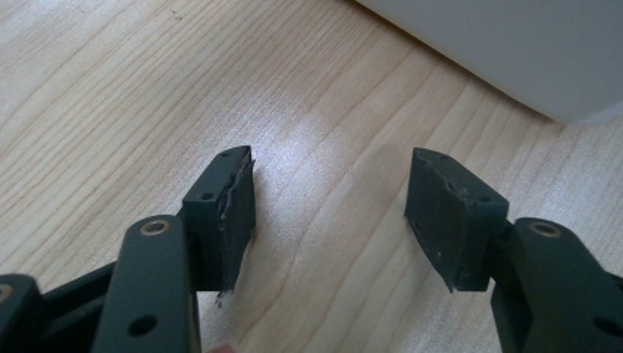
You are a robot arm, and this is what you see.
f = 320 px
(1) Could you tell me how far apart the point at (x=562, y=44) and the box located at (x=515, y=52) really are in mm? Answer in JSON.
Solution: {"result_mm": 13}
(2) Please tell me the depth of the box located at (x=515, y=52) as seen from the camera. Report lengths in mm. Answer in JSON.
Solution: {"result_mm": 100}
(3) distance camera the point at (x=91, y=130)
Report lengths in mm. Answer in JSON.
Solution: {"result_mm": 115}
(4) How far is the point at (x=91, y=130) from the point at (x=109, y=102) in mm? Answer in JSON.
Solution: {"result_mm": 12}
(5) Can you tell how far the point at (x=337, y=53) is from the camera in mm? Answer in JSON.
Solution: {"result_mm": 127}
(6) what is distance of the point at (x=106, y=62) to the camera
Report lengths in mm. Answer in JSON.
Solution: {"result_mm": 123}
